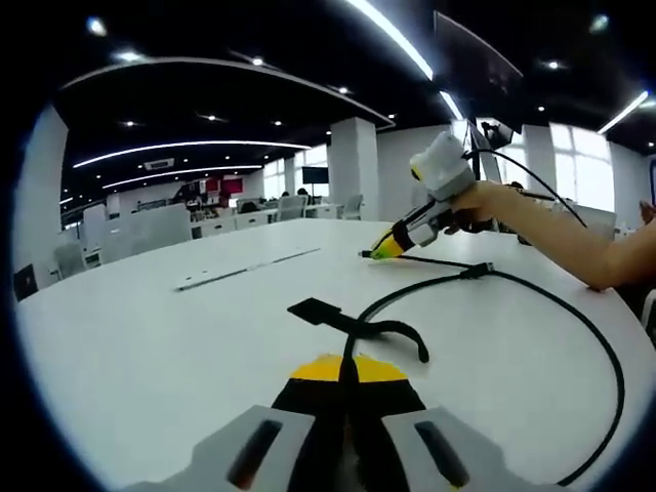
- the surface at 511,368 distance to camera: 9.7 cm
- the surface at 261,173 camera depth: 544.5 cm
- estimated depth of the surface at 230,164: 509.6 cm
- farther object (the surface at 347,330 | the surface at 444,250): the surface at 444,250
- the surface at 468,175 distance from viewpoint: 23.0 cm
